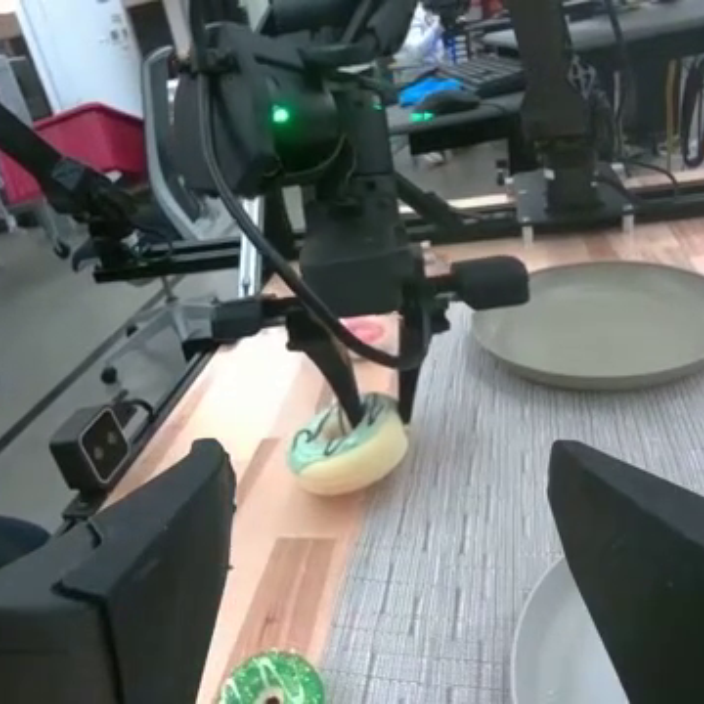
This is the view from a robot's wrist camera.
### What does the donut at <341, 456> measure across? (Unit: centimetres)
Best guess: 7.6 cm.

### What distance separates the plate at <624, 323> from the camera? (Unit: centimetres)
Roughly 50.9 cm.

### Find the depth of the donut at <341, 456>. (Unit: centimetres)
About 39.1 cm.

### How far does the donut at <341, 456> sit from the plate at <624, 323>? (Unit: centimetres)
Approximately 27.3 cm.

